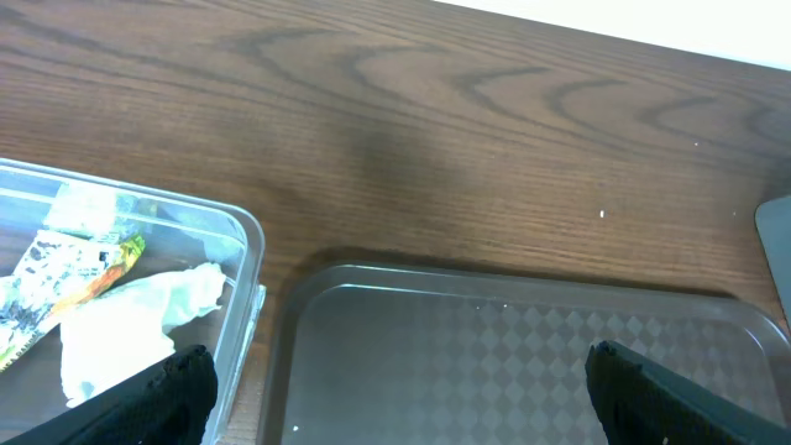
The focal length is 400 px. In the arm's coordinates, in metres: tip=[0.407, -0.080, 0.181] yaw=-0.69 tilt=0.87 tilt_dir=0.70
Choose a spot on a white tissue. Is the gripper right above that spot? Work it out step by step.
White tissue: pixel (114, 329)
Going straight down, the gripper lands at: (335, 380)
Gap right in the image: about -0.129 m
Gap up in the image: about 0.024 m
Image right, in the arm's axes = (cos(yaw), sin(yaw)) = (cos(-0.69), sin(-0.69)) = (0.771, -0.637)
Image up, in the arm's axes = (-sin(yaw), cos(yaw)) = (0.637, 0.771)
Move = gap right * image right + gap up * image up = -0.129 * (0.771, -0.637) + 0.024 * (0.637, 0.771) = (-0.084, 0.101) m
Target = tip + move = (0.407, -0.080) + (-0.084, 0.101) = (0.323, 0.021) m
Distance to move = sqrt((-0.084)^2 + 0.101^2) = 0.131 m
Lined up (within 0.02 m)? 0.131 >= 0.02, so no
